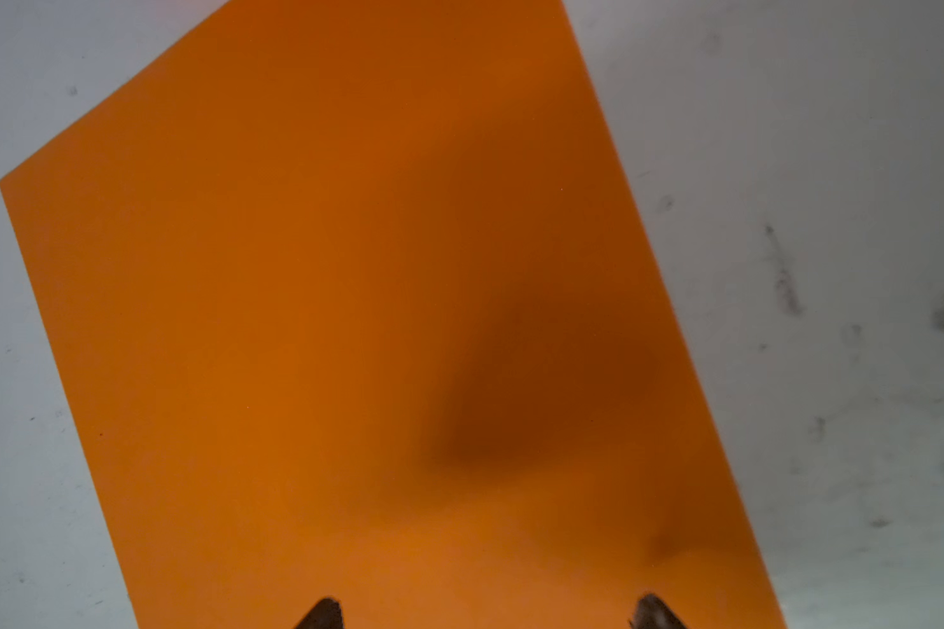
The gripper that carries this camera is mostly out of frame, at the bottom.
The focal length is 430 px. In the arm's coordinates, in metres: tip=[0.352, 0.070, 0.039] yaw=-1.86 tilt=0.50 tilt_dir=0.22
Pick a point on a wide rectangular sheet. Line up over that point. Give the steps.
Wide rectangular sheet: pixel (334, 329)
Spot straight below the gripper: (512, 560)
Gap right in the image: about -0.056 m
Gap up in the image: about 0.063 m
Image right, in the arm's axes = (cos(yaw), sin(yaw)) = (cos(-1.86), sin(-1.86)) = (-0.285, -0.958)
Image up, in the arm's axes = (-sin(yaw), cos(yaw)) = (0.958, -0.285)
Move = gap right * image right + gap up * image up = -0.056 * (-0.285, -0.958) + 0.063 * (0.958, -0.285) = (0.076, 0.036) m
New position = tip + move = (0.352, 0.070) + (0.076, 0.036) = (0.428, 0.106) m
Length of the move = sqrt(0.076^2 + 0.036^2) = 0.084 m
Lined up before the move (within 0.02 m)? 0.084 >= 0.02, so no
